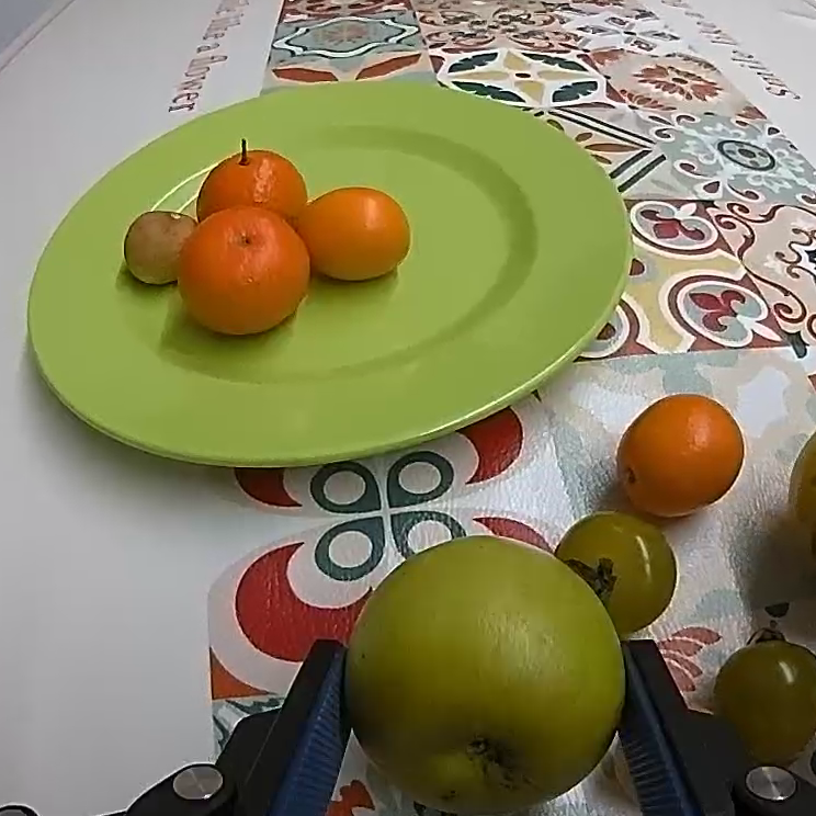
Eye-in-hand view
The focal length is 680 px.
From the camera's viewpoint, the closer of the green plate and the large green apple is the large green apple.
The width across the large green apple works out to 4.4 centimeters.
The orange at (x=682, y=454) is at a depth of 16.5 centimeters.
